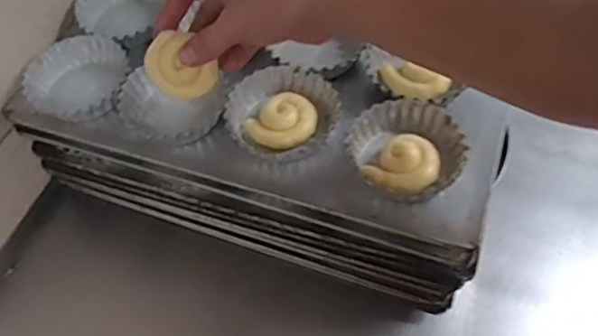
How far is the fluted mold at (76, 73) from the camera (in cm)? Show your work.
Opposite edges: (24, 73), (128, 73)
True span ≈ 10.1 cm
Span in pixels = 128 − 24 = 104 px
Focal length ≈ 570 px
Distance = focal length × true span ÷ span in pixels = 570 × 10.1 ÷ 104 = 55.4 cm
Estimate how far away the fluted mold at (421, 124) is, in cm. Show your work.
Opposite edges: (346, 150), (468, 150)
True span ≈ 10.4 cm
Span in pixels = 468 − 346 = 122 px
Distance = focal length × true span ÷ span in pixels = 570 × 10.4 ÷ 122 = 48.6 cm
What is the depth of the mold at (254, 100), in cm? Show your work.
Opposite edges: (224, 114), (341, 114)
True span ≈ 10.6 cm
Span in pixels = 341 − 224 = 117 px
Distance = focal length × true span ÷ span in pixels = 570 × 10.6 ÷ 117 = 51.6 cm
